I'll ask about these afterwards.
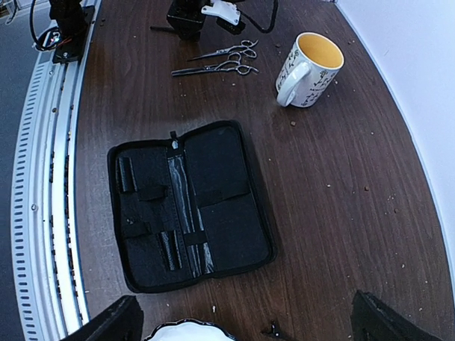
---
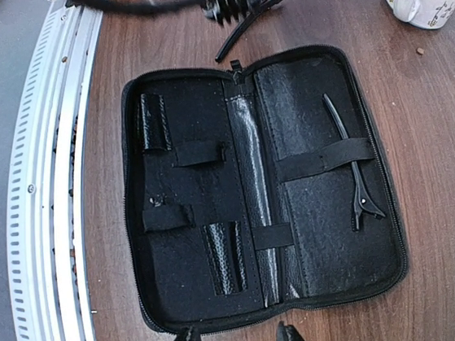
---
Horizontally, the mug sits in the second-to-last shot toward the right.
